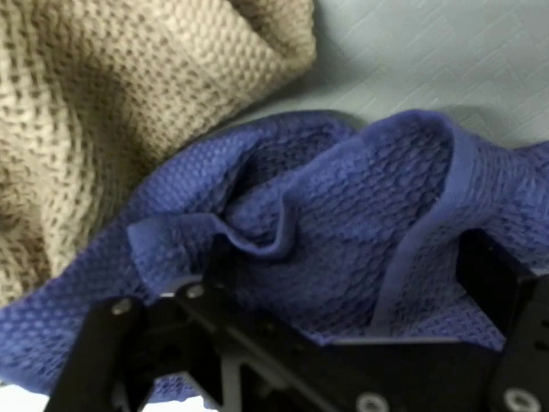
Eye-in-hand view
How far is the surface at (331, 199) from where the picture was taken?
Depth: 129 mm.
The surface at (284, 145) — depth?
Looks like 142 mm.
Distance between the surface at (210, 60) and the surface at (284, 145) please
My estimate is 41 mm.
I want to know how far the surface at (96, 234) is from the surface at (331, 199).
~75 mm
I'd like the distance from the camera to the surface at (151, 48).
The camera is 120 mm from the surface at (151, 48).
